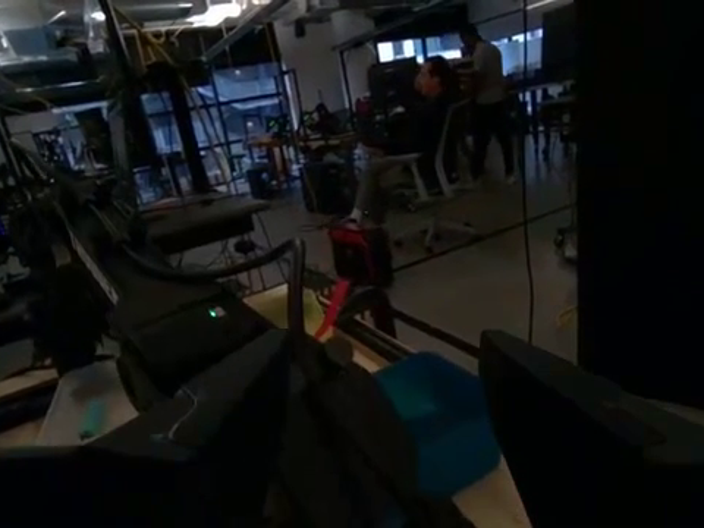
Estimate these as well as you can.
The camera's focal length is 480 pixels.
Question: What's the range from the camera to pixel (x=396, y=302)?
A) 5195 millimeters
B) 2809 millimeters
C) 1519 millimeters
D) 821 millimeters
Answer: B) 2809 millimeters

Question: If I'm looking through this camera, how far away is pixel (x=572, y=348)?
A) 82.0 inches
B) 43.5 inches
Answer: A) 82.0 inches

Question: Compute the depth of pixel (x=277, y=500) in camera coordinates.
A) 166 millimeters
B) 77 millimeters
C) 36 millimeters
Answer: A) 166 millimeters

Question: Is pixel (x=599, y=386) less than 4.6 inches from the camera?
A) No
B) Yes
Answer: B) Yes

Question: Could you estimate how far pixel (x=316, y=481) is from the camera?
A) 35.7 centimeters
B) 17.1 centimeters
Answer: B) 17.1 centimeters

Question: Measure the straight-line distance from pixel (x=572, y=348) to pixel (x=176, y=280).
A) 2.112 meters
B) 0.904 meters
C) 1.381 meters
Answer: A) 2.112 meters

